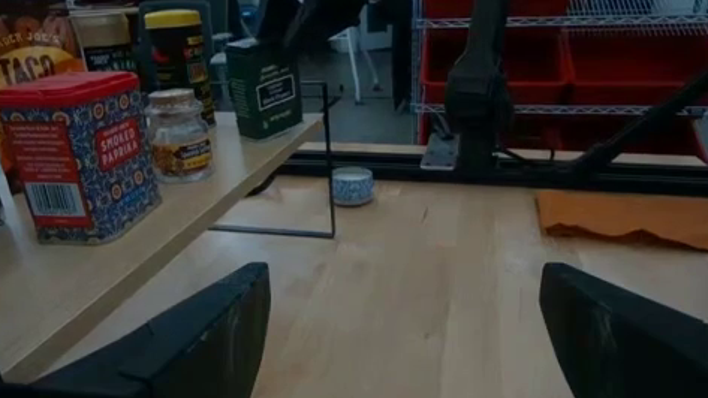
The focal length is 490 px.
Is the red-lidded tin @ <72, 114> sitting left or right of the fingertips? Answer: That's left.
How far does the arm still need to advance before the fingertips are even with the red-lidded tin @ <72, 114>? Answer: Roughly 140 mm ahead of the tips.
